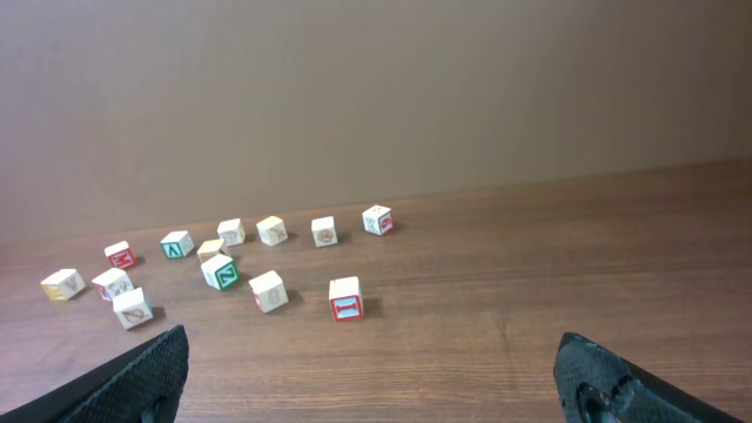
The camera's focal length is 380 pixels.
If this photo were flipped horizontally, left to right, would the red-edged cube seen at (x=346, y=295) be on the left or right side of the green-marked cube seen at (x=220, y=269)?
Left.
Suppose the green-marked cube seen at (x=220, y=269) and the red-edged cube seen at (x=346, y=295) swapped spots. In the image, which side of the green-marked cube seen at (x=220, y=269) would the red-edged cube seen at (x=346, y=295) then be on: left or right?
Left.
